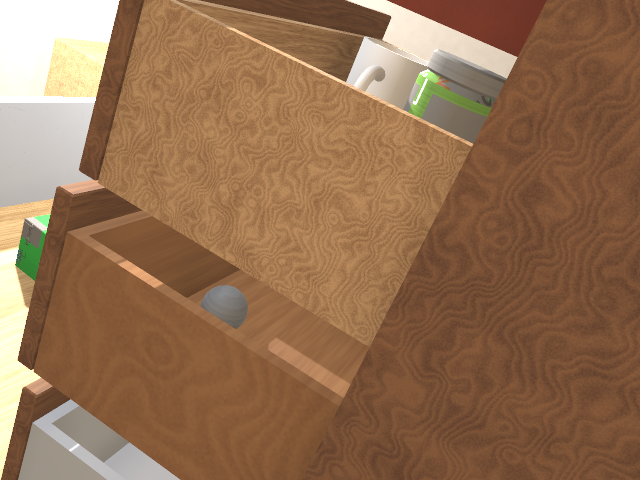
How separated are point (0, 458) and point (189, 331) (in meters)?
0.281

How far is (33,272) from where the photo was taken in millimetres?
693

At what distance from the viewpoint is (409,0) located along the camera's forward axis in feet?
0.771

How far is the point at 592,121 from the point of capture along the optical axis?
0.665 feet

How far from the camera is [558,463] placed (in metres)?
0.235

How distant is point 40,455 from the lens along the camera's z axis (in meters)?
0.391

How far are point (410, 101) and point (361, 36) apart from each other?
12.2cm

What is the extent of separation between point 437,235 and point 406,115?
0.052m

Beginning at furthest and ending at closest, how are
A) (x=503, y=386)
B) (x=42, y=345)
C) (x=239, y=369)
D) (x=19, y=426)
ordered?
(x=19, y=426) → (x=42, y=345) → (x=239, y=369) → (x=503, y=386)

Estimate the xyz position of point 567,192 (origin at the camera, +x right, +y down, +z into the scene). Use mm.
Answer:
(86, -17, 211)

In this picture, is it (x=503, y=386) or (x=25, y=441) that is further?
(x=25, y=441)

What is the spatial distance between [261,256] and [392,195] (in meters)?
0.072

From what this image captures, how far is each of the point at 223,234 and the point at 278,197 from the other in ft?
0.121

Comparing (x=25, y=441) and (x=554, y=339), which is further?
(x=25, y=441)

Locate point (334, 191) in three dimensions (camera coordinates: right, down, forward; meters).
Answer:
(0.006, -0.021, 0.266)

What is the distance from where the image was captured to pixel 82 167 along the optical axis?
31.8cm

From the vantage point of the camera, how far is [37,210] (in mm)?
833

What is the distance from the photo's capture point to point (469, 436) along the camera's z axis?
0.247 m

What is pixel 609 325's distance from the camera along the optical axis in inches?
8.49

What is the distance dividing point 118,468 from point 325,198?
354 millimetres

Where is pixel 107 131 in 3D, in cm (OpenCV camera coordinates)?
(-10.8, -5.5, 30.6)

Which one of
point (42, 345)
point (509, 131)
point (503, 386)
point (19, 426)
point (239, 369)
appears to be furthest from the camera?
point (19, 426)

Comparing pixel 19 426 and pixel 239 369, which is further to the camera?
pixel 19 426
